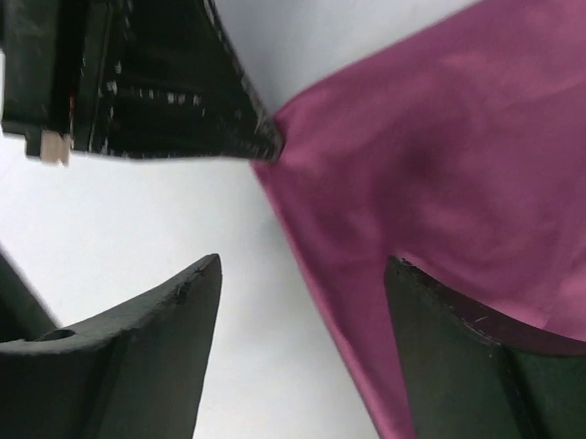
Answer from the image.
Give the depth of the spot at (503, 221) relative to the camera. A rough figure will do. Don't use digits.
=> One hundred sixty-nine millimetres.
Along the viewing direction, how far away is the spot at (406, 292)? A rough figure will do. Don't use digits.
=> One hundred twenty millimetres.
Say which is nearer to the lens: the spot at (167, 109) or the spot at (36, 74).
=> The spot at (36, 74).
Work out whether the spot at (520, 313) or the spot at (204, 233) is the more distant one.
=> The spot at (204, 233).
How far is the spot at (192, 42) from where the picture was taken? A rough figure will do. Don't use digits.
=> One hundred thirty-seven millimetres.
Can you measure the spot at (167, 109) to the spot at (36, 74)? A rough figure will do. Don't use digits.
=> Forty-six millimetres.
Roughly how far is the spot at (503, 221) from the spot at (204, 233) in the actual scene? A rough figure will do. Don't use digits.
=> One hundred forty-three millimetres.
